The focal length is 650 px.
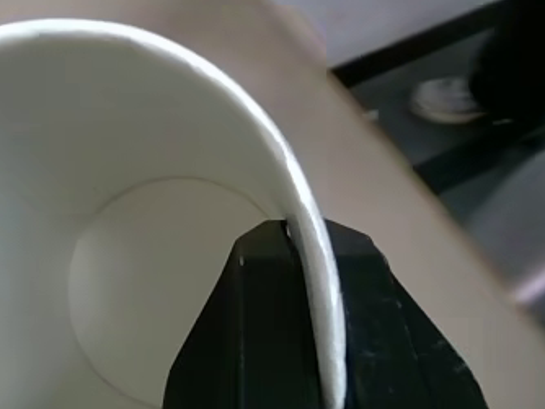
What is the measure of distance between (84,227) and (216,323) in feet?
0.233

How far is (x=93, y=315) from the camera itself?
0.428 ft

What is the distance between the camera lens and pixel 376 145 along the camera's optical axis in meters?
0.361

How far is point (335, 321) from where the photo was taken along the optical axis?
65 millimetres

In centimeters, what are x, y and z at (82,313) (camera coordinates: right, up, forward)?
(-3.9, -2.3, 13.0)

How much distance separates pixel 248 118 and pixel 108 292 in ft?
0.234

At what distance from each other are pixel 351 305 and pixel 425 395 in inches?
0.45

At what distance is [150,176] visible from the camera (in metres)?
0.125

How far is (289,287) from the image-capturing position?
7.0 centimetres

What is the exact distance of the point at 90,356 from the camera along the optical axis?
5.15 inches

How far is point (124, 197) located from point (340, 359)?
7.8 cm

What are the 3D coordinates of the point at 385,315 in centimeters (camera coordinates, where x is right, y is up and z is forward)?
(1.2, -1.1, 6.8)

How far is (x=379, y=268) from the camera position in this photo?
73 mm

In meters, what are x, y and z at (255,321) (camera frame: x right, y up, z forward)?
(-0.002, -0.012, 0.066)

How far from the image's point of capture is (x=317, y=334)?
0.065 m

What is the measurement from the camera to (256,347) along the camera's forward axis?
6.4cm
